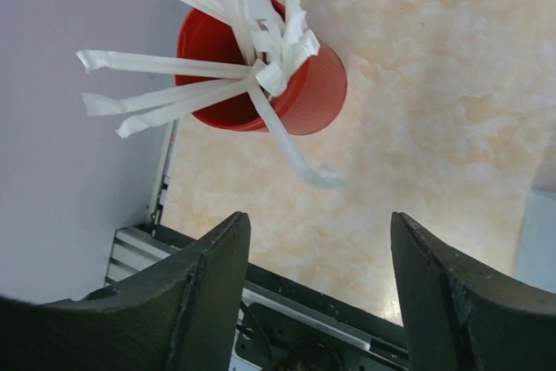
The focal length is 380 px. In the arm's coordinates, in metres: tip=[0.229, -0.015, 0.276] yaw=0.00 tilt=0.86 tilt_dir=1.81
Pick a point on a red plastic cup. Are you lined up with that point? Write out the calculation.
Red plastic cup: at (309, 103)
Spot straight below the gripper: (386, 183)
Offset right in the picture ≈ -0.053 m
Offset up in the picture ≈ 0.072 m
Picture right, in the arm's axes = (cos(yaw), sin(yaw)) = (cos(0.00), sin(0.00)) = (1.000, 0.000)
Picture up, in the arm's axes = (-sin(yaw), cos(yaw)) = (0.000, 1.000)
Move = offset right * picture right + offset up * picture up = -0.053 * (1.000, 0.000) + 0.072 * (0.000, 1.000) = (-0.053, 0.072) m
Target = tip + move = (0.229, -0.015) + (-0.053, 0.072) = (0.176, 0.057) m
Length of the move = sqrt((-0.053)^2 + 0.072^2) = 0.089 m
Lined up (within 0.02 m)? 0.089 >= 0.02, so no
